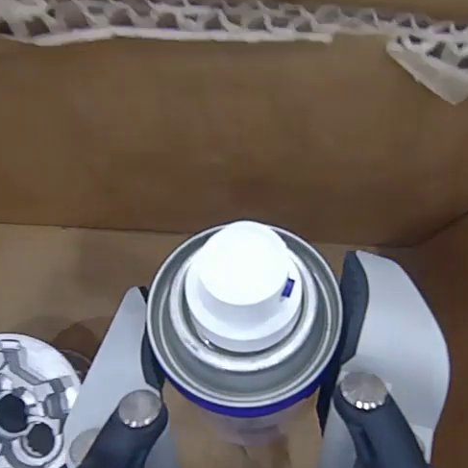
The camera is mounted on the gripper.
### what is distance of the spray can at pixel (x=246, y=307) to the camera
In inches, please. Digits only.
3.4

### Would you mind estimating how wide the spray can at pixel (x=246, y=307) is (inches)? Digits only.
1.6

